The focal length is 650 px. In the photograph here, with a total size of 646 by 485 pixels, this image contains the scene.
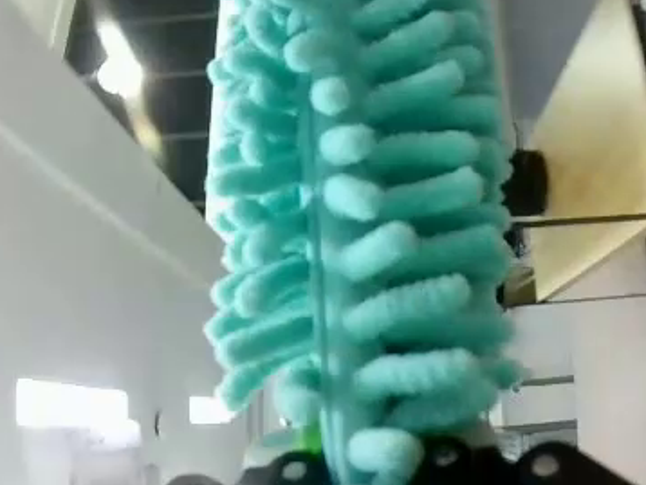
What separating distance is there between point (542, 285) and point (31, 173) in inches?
90.64

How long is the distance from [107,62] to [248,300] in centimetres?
629.7

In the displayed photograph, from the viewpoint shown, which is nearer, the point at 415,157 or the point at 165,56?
the point at 415,157

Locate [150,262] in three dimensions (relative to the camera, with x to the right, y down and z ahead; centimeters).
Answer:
(-103.1, 12.8, 379.3)

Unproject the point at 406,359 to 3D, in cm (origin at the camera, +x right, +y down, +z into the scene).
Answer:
(1.4, 2.0, 11.0)

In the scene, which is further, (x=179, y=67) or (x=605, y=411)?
(x=179, y=67)

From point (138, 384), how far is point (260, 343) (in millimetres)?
3659

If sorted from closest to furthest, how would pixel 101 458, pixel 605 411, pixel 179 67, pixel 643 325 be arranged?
pixel 643 325 → pixel 605 411 → pixel 101 458 → pixel 179 67

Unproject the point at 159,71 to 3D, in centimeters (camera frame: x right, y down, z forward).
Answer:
(-167.6, -171.9, 629.1)

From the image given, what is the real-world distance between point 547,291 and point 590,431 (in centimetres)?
46.3

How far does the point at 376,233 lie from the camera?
113 millimetres

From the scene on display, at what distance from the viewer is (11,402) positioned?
7.521 ft

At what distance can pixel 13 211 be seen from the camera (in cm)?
237.5

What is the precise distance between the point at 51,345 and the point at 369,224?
2822 millimetres

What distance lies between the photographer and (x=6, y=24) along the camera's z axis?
222.6 cm

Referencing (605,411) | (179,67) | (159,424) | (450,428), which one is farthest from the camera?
(179,67)

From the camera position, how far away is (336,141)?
0.116m

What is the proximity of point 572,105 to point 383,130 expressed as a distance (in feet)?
1.739

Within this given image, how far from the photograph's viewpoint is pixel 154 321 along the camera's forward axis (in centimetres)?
383.3

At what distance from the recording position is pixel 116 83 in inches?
230.71

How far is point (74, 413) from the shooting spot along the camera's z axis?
2.785 metres

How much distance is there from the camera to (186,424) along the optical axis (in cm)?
430.2

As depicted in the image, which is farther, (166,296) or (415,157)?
(166,296)
